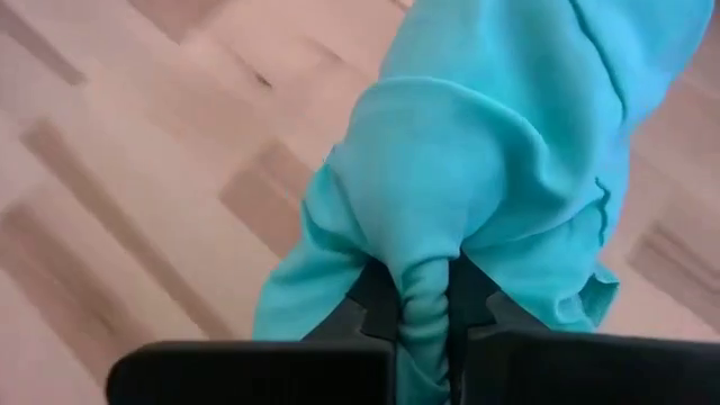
Input: Is the distance from the camera to the spot at pixel column 205, row 180 smaller than the distance from the camera to the teal garment at column 426, row 295?
Output: No
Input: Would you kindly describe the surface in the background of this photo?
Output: It is a light wood-patterned surface with some darker brown patches.
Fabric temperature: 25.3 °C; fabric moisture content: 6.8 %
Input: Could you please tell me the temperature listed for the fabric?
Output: 25.3 °C
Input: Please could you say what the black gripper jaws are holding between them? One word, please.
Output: Cloth
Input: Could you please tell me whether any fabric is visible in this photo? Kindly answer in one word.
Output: Yes
